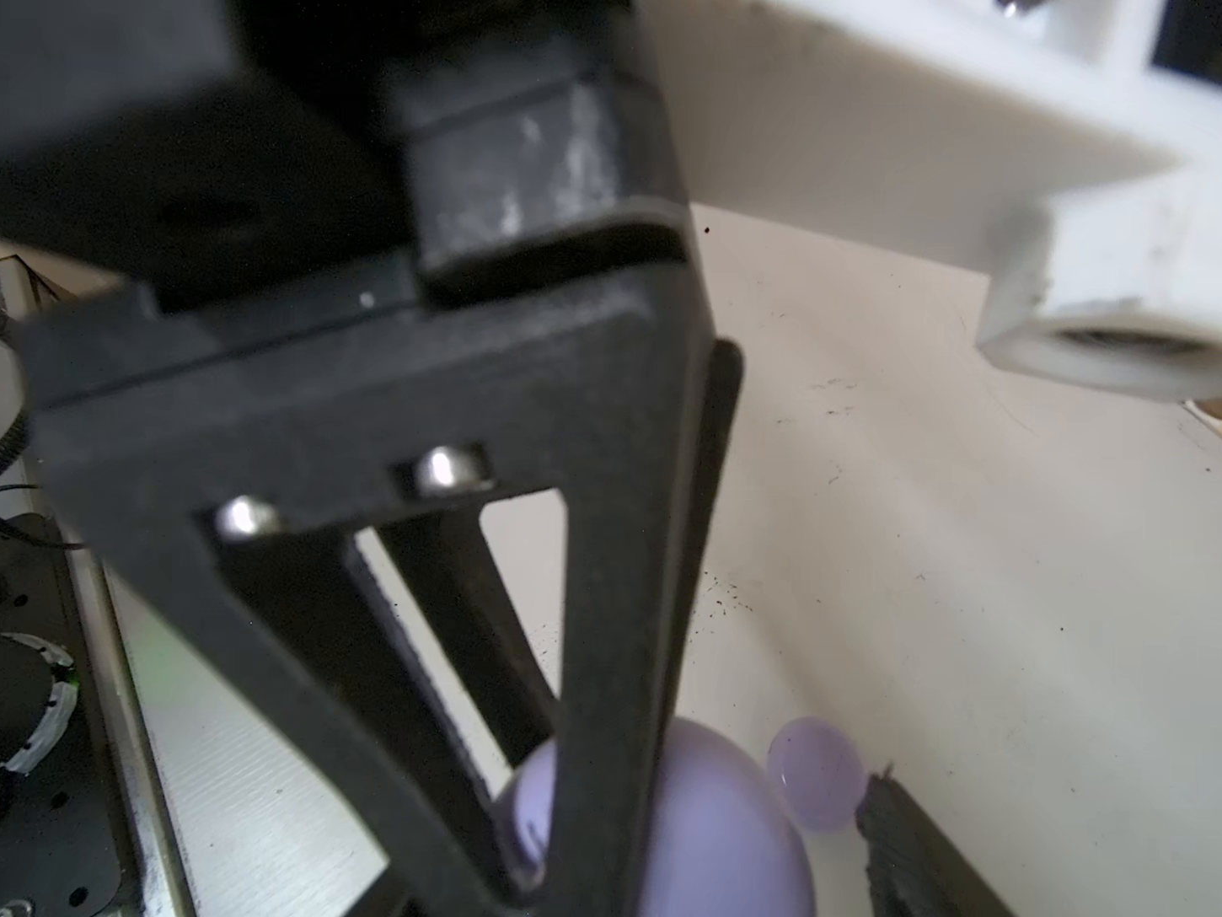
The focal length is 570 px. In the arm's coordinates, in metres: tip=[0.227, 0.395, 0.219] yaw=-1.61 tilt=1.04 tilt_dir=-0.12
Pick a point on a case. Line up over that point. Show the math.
Case: at (723, 875)
Where the gripper would land: (670, 815)
Offset right in the picture ≈ 0.004 m
Offset up in the picture ≈ -0.008 m
Picture right, in the arm's axes = (cos(yaw), sin(yaw)) = (cos(-1.61), sin(-1.61)) = (-0.039, -0.999)
Picture up, in the arm's axes = (-sin(yaw), cos(yaw)) = (0.999, -0.039)
Move = offset right · picture right + offset up · picture up = 0.004 · (-0.039, -0.999) + (-0.008) · (0.999, -0.039) = (-0.008, -0.004) m
Goal = tip + move = (0.227, 0.395) + (-0.008, -0.004) = (0.219, 0.391) m
Length of the move = √((-0.008)² + (-0.004)²) = 0.009 m
Lined up already (within 0.02 m)? 0.009 < 0.02, so yes
